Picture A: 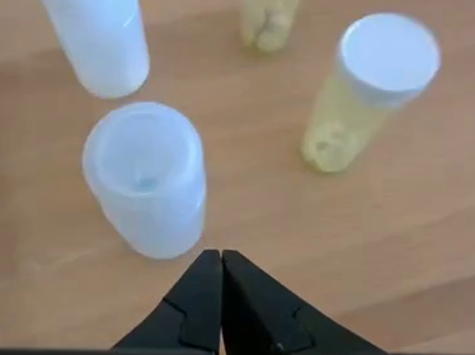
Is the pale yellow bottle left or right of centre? Right.
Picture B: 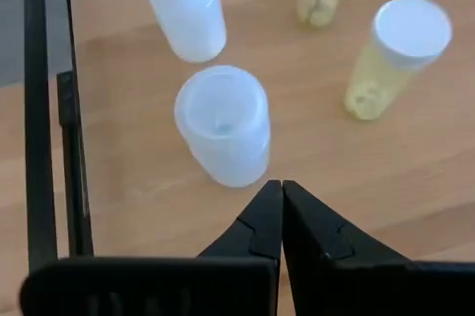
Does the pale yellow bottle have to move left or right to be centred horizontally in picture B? Left.
